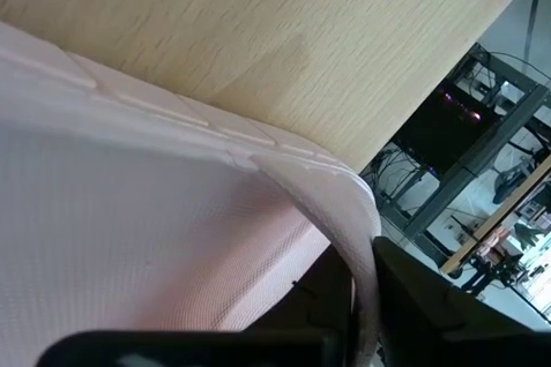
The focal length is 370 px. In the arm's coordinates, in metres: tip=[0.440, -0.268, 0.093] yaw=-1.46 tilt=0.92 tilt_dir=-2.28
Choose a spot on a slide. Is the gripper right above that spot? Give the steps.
Slide: at (350, 239)
Going straight down, the gripper lands at: (294, 189)
Offset right in the image ≈ -0.007 m (measured in the arm's xy plane; from this camera angle, the point appears right of the landing spot)
Offset up in the image ≈ 0.020 m (measured in the arm's xy plane; from this camera angle, the point appears below the landing spot)
Image right, in the arm's axes = (cos(yaw), sin(yaw)) = (cos(-1.46), sin(-1.46)) = (0.111, -0.994)
Image up, in the arm's axes = (-sin(yaw), cos(yaw)) = (0.994, 0.111)
Move = offset right · image right + offset up · image up = -0.007 · (0.111, -0.994) + 0.020 · (0.994, 0.111) = (0.019, 0.009) m
Goal = tip + move = (0.440, -0.268) + (0.019, 0.009) = (0.459, -0.259) m
Length of the move = √(0.019² + 0.009²) = 0.021 m
Lined up (within 0.02 m)? 0.021 ≥ 0.02, so no
